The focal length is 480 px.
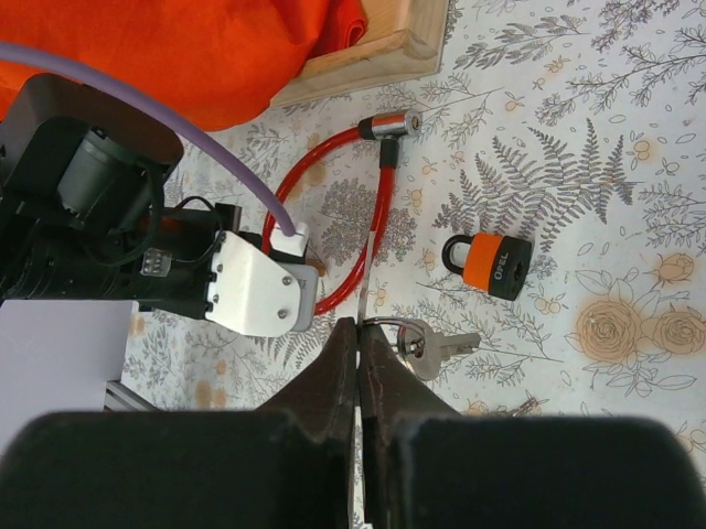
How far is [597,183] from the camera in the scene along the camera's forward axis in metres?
0.328

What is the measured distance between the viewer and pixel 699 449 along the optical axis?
27.2 cm

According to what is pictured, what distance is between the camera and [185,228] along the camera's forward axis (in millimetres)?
316

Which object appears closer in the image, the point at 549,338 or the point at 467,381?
the point at 549,338

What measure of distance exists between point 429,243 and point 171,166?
0.783 ft

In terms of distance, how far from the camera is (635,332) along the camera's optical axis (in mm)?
302

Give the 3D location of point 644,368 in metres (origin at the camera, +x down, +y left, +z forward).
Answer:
(0.066, -0.186, 0.296)

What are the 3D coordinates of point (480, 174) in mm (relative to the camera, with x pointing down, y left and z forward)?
(-74, -105, 392)

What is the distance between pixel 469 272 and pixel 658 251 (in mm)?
126

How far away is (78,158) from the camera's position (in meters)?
0.220

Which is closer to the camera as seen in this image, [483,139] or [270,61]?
[483,139]

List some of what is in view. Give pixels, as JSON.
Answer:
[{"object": "thin key", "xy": [361, 301]}]

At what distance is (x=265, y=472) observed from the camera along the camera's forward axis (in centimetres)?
3.2

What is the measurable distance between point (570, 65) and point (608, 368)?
0.221 metres

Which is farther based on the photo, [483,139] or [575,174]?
[483,139]

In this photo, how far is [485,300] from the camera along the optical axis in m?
0.375

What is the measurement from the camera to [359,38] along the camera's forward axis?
492 millimetres

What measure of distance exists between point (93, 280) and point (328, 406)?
23.5 cm
